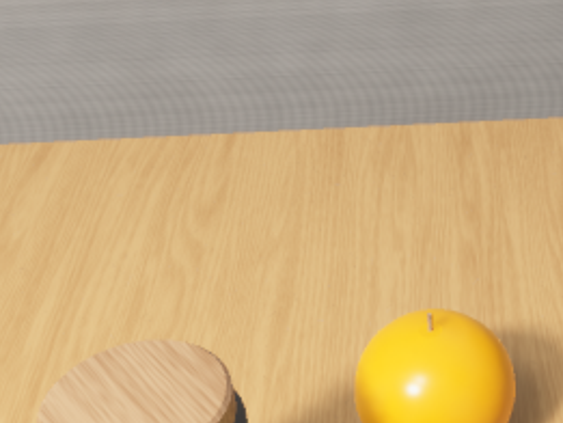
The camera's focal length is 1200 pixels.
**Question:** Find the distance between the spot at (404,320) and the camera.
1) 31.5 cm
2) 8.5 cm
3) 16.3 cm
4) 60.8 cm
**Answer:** 4)

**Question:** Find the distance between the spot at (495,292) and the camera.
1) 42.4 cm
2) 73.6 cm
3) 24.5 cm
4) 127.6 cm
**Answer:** 2)

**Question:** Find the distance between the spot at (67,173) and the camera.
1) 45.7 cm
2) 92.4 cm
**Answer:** 2)

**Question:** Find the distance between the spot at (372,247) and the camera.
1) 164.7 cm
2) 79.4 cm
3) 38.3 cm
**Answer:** 2)

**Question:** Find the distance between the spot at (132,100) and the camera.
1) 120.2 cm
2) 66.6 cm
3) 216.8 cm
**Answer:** 1)

